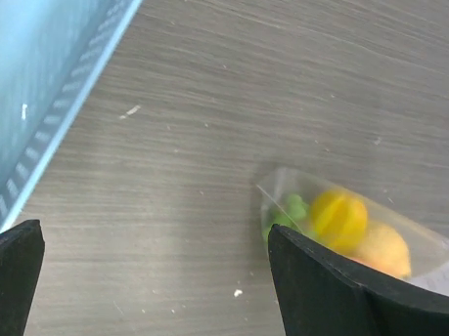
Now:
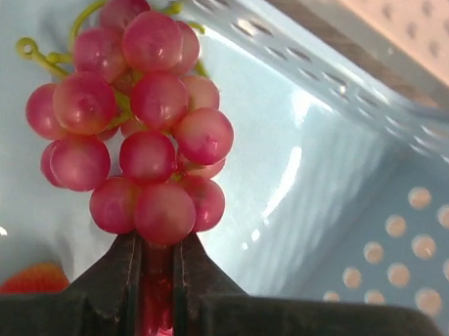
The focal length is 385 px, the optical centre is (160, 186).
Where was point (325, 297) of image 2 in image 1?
[108, 12]
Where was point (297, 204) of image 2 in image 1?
out of view
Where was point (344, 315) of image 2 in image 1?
on the gripper
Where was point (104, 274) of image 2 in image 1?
on the gripper
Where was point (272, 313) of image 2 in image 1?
on the gripper
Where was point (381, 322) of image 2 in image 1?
on the gripper
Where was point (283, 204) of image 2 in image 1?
out of view
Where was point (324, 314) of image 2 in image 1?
on the gripper
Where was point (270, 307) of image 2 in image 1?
on the gripper
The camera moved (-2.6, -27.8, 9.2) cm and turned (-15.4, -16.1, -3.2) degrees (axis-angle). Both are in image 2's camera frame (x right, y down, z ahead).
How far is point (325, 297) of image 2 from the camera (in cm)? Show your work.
In image 1: (108, 12)
Lens distortion: small
With the camera's turn undone = (108, 12) rotated by (15.4, 16.1, 3.2) degrees = (233, -136)
Parallax in y = -136 - 297 = -433 px
Pixels from centre = -136 - 186 = -322 px
Depth = (focal length * move down - pixels from centre * move ahead) / parallax = (385 * (-27.8) - (-322) * 9.2) / (-433) = (-10703 - (-2962.4)) / (-433) = -7740.6 / (-433) = 17.9 cm
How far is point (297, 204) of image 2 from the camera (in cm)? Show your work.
In image 1: out of view, so can't triangulate
Depth ~ 17.5 cm
